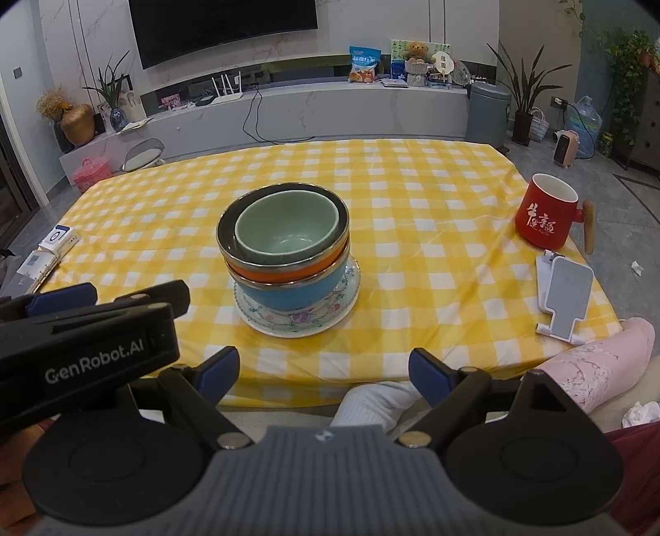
[request] At what distance from the camera does the spot at <404, 195> appear?
[a] 0.29 meters
[b] 0.50 meters
[reply] [b]
[request] Work out how far the spot at <315, 55> is from the camera's viewpoint.
[a] 0.98 meters
[b] 1.56 meters
[c] 0.61 meters
[d] 0.38 meters
[reply] [b]
[request] the camera and the spot at <537, 189> less than 0.2 meters apart?
[a] Yes
[b] No
[reply] [b]
